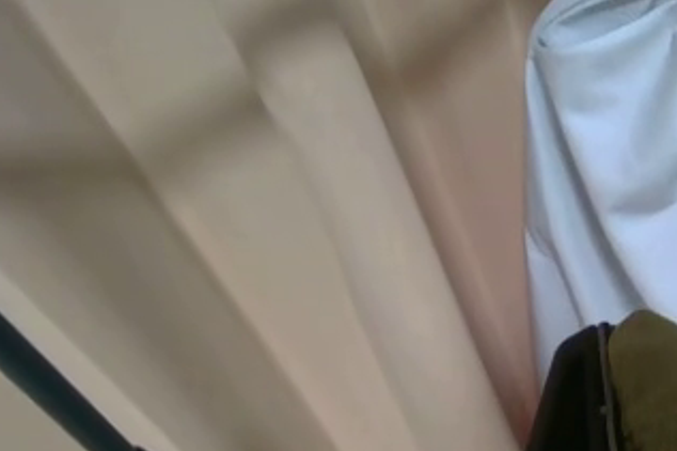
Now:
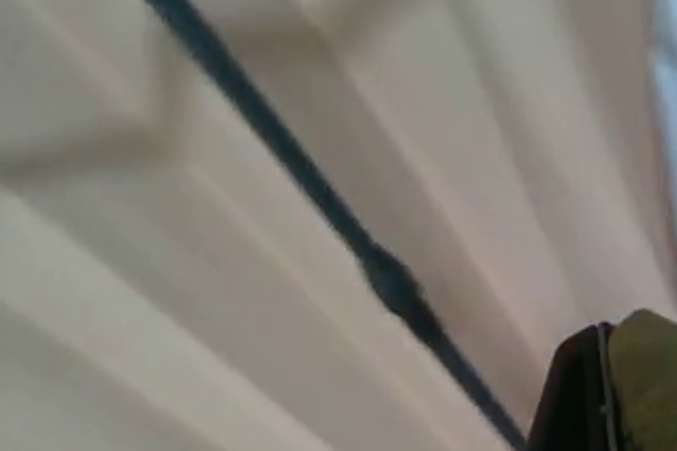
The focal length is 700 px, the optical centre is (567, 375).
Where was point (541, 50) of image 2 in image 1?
[406, 221]
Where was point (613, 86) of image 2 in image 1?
[484, 268]
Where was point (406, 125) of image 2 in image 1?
[236, 280]
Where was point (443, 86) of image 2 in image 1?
[285, 245]
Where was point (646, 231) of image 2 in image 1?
[510, 407]
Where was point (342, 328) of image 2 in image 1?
out of view
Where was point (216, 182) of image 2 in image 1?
out of view
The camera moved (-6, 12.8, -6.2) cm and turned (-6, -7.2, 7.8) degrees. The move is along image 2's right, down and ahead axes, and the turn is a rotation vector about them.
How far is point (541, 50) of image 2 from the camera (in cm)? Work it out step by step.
Match in image 1: (406, 221)
Lens distortion: small
Without the rotation = (406, 221) rotated by (6, 7.2, -7.8) degrees = (469, 164)
Parallax in y = 164 - 50 = 114 px
Pixels from centre = 164 - 375 = -211 px
Depth = (focal length * move down - pixels from centre * move ahead) / parallax = (700 * 12.8 - (-211) * (-6.2)) / 114 = (8960 - 1308.2) / 114 = 7651.8 / 114 = 67.1 cm
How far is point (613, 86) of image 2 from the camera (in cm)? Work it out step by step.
Match in image 1: (484, 268)
Lens distortion: small
Without the rotation = (484, 268) rotated by (6, 7.2, -7.8) degrees = (552, 199)
Parallax in y = 199 - 86 = 113 px
Pixels from centre = 199 - 375 = -176 px
Depth = (focal length * move down - pixels from centre * move ahead) / parallax = (700 * 12.8 - (-176) * (-6.2)) / 113 = (8960 - 1091.2) / 113 = 7868.8 / 113 = 69.6 cm
